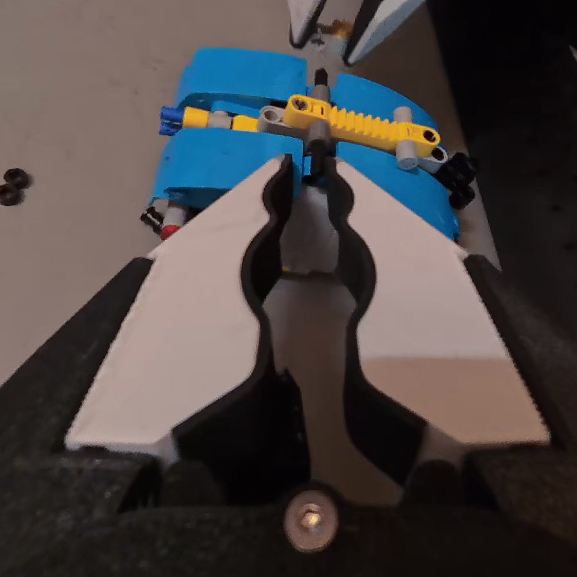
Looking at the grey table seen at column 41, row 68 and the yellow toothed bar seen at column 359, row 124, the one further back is the grey table.
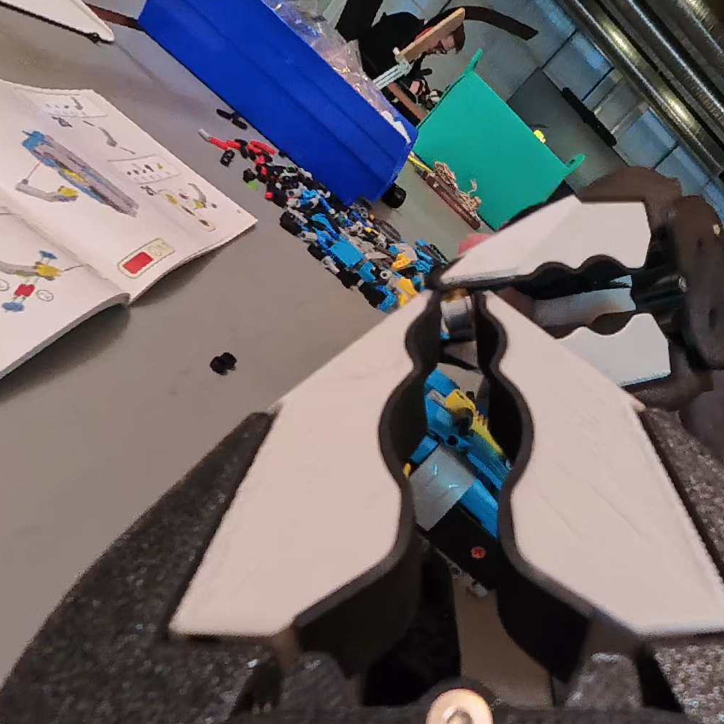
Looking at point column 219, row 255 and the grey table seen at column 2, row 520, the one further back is point column 219, row 255.
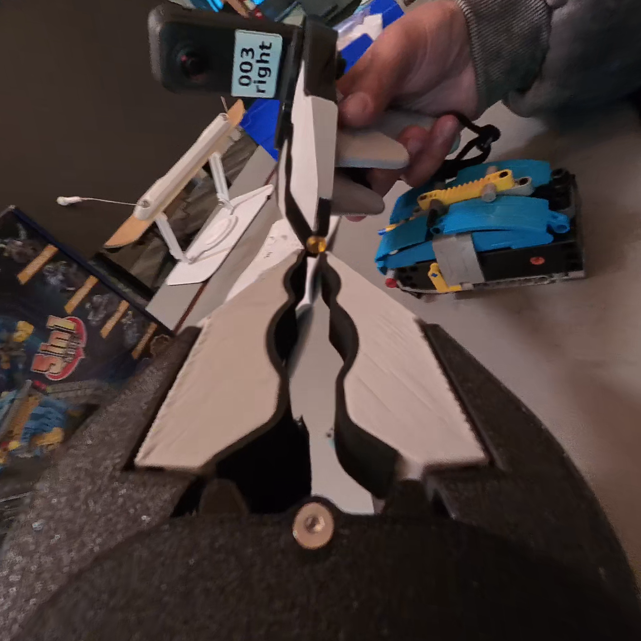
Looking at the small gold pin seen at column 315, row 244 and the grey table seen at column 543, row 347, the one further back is the grey table.
